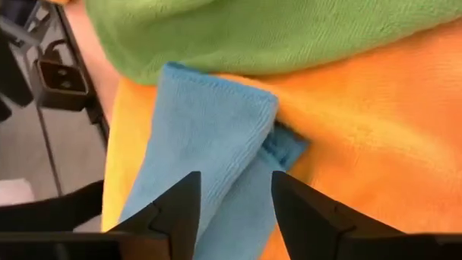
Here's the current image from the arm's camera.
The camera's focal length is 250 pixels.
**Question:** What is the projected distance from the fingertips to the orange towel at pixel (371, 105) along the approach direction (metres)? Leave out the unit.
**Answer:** 0.028

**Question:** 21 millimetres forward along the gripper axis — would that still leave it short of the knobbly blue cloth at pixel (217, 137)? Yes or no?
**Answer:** Yes

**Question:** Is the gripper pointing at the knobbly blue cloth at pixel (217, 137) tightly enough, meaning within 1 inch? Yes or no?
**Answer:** Yes

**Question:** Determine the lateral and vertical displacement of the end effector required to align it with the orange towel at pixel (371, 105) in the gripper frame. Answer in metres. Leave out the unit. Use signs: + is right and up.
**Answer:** [0.069, 0.027]

